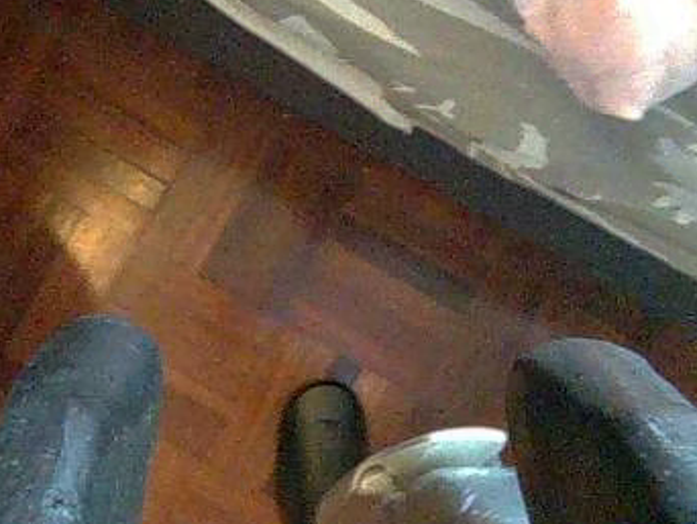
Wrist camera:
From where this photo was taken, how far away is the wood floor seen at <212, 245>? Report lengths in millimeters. 643 millimeters
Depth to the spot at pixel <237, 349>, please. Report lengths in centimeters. 64.1 centimeters
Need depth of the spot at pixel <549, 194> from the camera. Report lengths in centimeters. 48.7 centimeters
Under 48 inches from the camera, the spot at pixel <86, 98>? yep
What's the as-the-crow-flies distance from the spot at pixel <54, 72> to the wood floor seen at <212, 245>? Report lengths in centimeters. 18.2 centimeters
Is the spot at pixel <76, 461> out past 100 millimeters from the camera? nope
